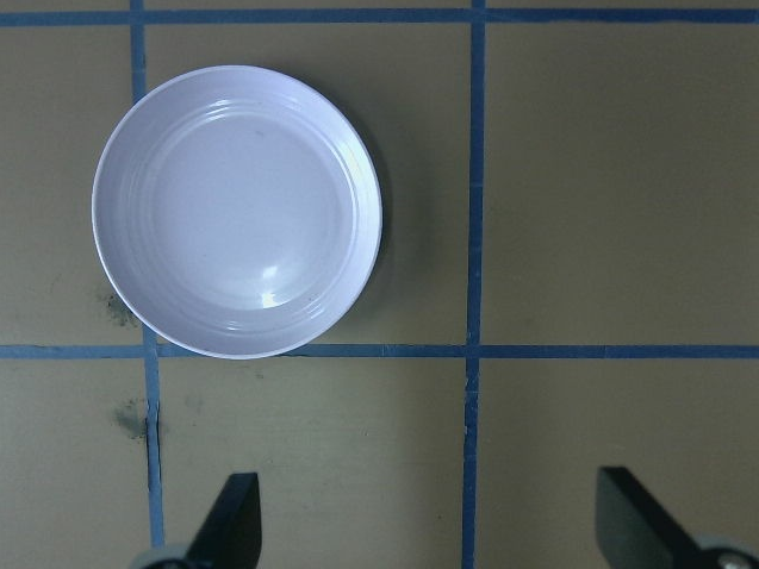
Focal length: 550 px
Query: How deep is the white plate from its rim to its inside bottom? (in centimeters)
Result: 2 cm
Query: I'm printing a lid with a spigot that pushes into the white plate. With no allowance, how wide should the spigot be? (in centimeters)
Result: 19 cm
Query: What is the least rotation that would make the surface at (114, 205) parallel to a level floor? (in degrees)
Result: 37 deg
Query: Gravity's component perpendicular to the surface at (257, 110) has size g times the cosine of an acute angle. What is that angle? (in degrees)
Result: 24 deg
